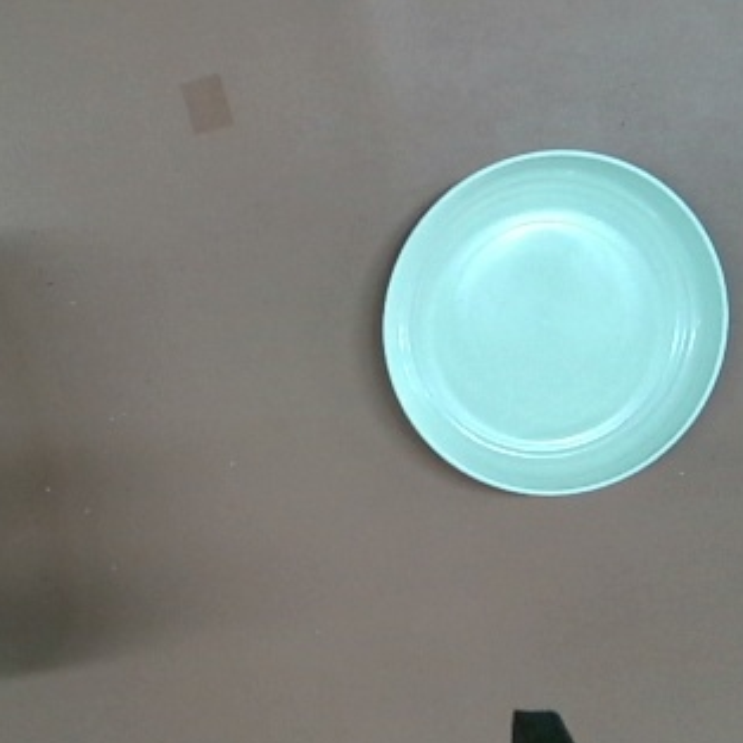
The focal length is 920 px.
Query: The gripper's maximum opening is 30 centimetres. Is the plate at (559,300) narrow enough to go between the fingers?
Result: yes
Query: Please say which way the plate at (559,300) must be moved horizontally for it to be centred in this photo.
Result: left
